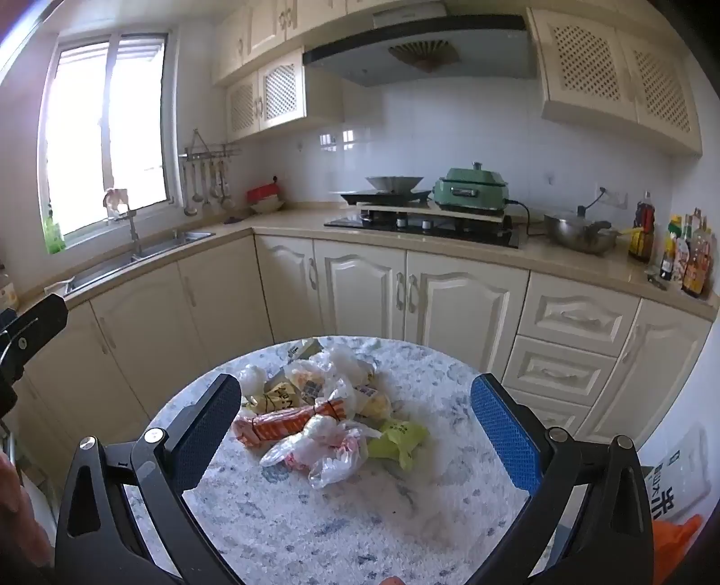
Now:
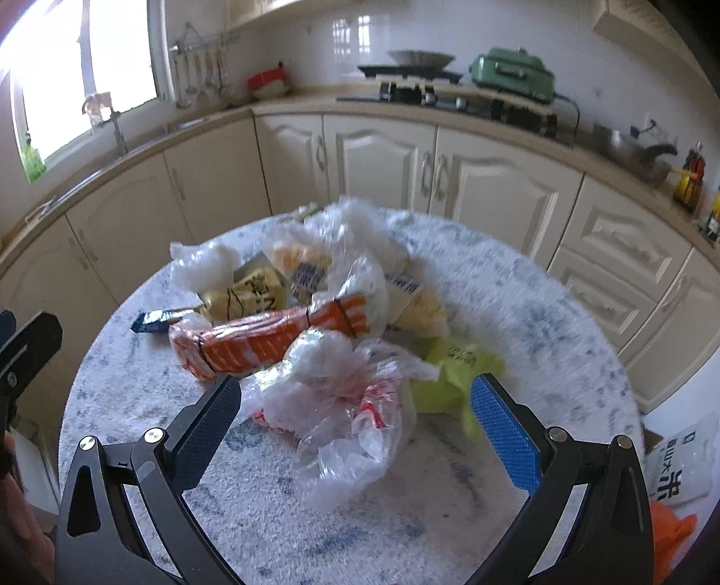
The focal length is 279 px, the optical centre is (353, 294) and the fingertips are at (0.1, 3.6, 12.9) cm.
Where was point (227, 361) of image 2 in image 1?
[269, 433]
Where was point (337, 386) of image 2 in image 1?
[330, 440]
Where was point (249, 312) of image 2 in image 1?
[278, 408]
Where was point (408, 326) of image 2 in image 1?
[368, 414]
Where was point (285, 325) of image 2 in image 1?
[303, 414]
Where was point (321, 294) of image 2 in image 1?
[320, 399]
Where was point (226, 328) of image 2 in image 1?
[268, 416]
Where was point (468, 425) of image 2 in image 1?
[404, 464]
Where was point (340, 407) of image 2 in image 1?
[331, 450]
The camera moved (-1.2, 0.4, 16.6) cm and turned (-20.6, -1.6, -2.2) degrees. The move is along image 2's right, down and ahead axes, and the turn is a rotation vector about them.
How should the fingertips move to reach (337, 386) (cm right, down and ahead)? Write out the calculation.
In image 1: (330, 440)
Lens distortion: too large to triangulate
Estimated depth: about 13.4 cm
Right of the camera: about -0.8 cm
Down from the camera: about 4.6 cm
From the fingertips = (right, down, depth) - fingertips = (-0.8, 4.6, 13.4) - (0.1, 3.6, 12.9) = (-0.9, 1.0, 0.5) cm
Between the fingers? maybe
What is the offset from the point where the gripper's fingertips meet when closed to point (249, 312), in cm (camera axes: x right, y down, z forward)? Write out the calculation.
In image 1: (278, 408)
Lens distortion: too large to triangulate
Estimated depth: about 20.3 cm
Right of the camera: about -8.0 cm
Down from the camera: about 1.4 cm
From the fingertips = (right, down, depth) - fingertips = (-8.0, 1.4, 20.3) - (0.1, 3.6, 12.9) = (-8.1, -2.2, 7.4) cm
Between the fingers? no
